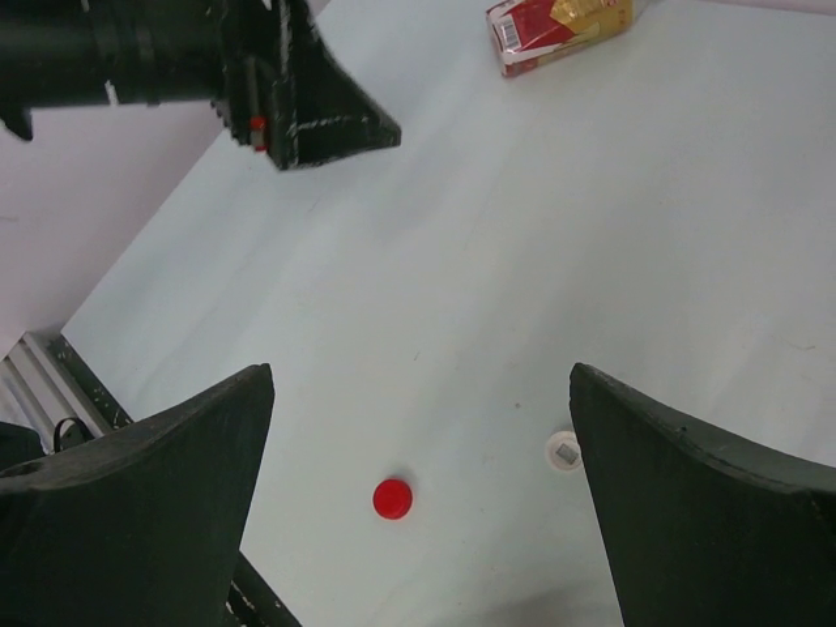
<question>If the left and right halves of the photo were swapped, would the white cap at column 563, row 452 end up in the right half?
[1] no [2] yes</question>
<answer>[1]</answer>
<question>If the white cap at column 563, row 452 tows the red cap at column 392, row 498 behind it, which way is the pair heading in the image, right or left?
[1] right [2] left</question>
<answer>[1]</answer>
